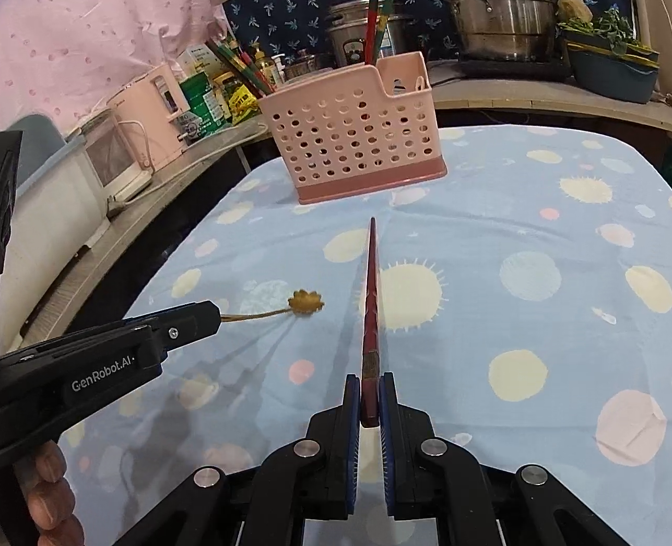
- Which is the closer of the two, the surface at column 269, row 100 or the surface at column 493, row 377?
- The surface at column 493, row 377 is in front.
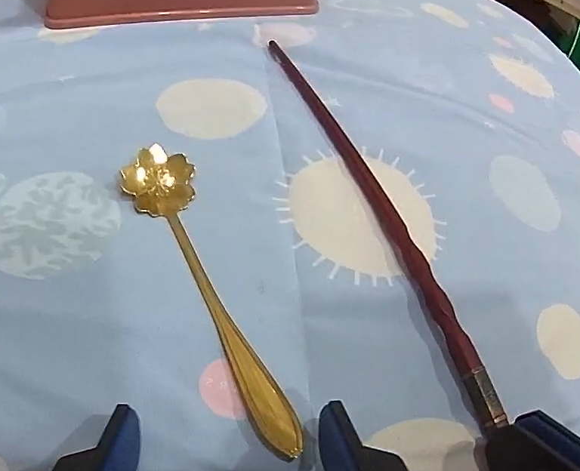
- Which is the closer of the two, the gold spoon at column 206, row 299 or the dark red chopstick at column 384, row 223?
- The gold spoon is in front.
